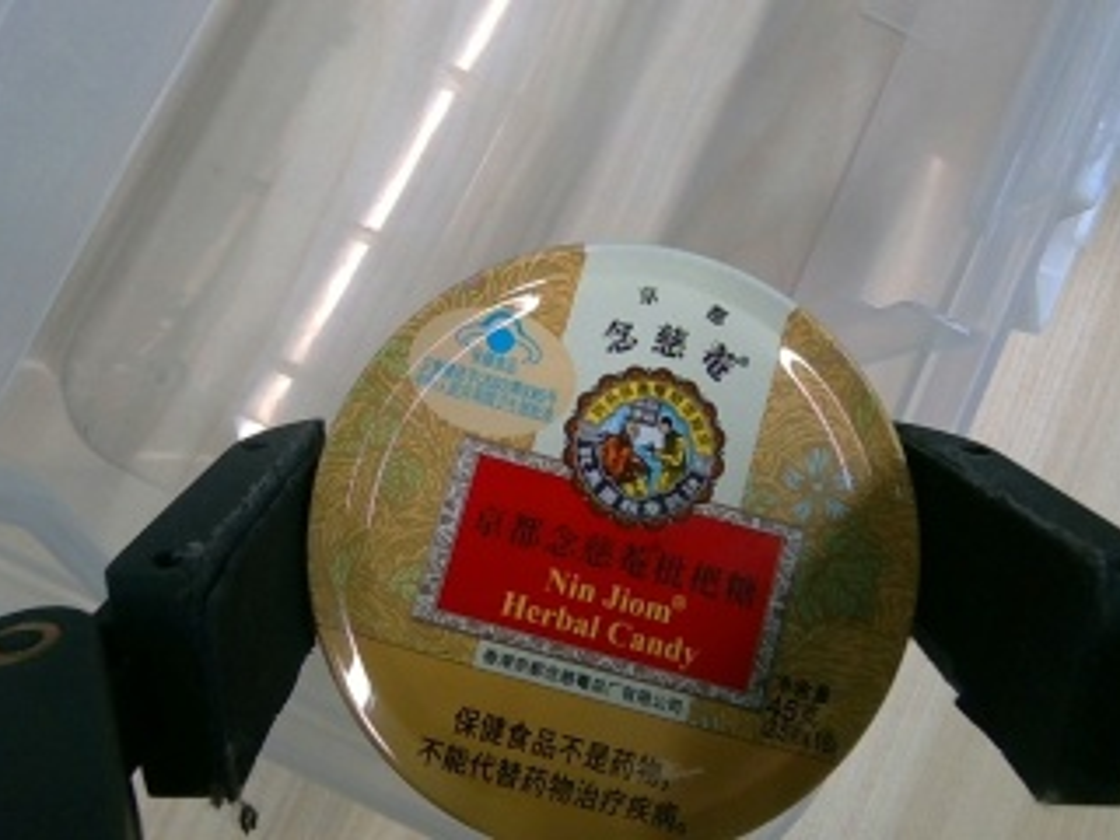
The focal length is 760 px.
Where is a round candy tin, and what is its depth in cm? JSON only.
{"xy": [614, 526], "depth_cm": 8.0}
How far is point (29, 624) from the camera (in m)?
0.065
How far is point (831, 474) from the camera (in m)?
0.081
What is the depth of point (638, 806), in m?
0.080
